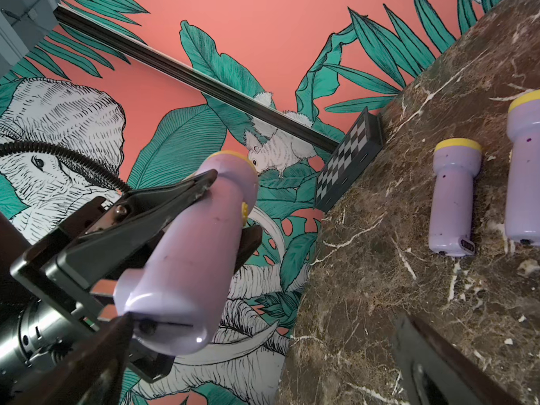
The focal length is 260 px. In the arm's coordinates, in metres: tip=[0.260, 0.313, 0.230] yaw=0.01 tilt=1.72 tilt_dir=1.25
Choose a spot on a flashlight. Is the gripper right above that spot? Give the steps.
Flashlight: at (184, 261)
Spot straight below the gripper: (264, 327)
Error right in the picture ≈ 0.004 m
Error up in the picture ≈ 0.009 m
Picture right, in the arm's axes = (cos(yaw), sin(yaw)) = (cos(0.01), sin(0.01)) = (1.000, 0.010)
Picture up, in the arm's axes = (-sin(yaw), cos(yaw)) = (-0.010, 1.000)
Move = error right × picture right + error up × picture up = 0.004 × (1.000, 0.010) + 0.009 × (-0.010, 1.000) = (0.004, 0.009) m
Goal = tip + move = (0.260, 0.313) + (0.004, 0.009) = (0.264, 0.322) m
Distance to move = √(0.004² + 0.009²) = 0.010 m
Lined up (within 0.02 m)? 0.010 < 0.02, so yes
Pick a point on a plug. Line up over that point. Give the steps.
Plug: at (103, 293)
Spot straight below the gripper: (264, 327)
Error right in the picture ≈ -0.042 m
Error up in the picture ≈ 0.036 m
Picture right, in the arm's axes = (cos(yaw), sin(yaw)) = (cos(0.01), sin(0.01)) = (1.000, 0.010)
Picture up, in the arm's axes = (-sin(yaw), cos(yaw)) = (-0.010, 1.000)
Move = error right × picture right + error up × picture up = -0.042 × (1.000, 0.010) + 0.036 × (-0.010, 1.000) = (-0.042, 0.036) m
Goal = tip + move = (0.260, 0.313) + (-0.042, 0.036) = (0.218, 0.349) m
Distance to move = √((-0.042)² + 0.036²) = 0.055 m
Lined up already (within 0.02 m)? 0.055 ≥ 0.02, so no
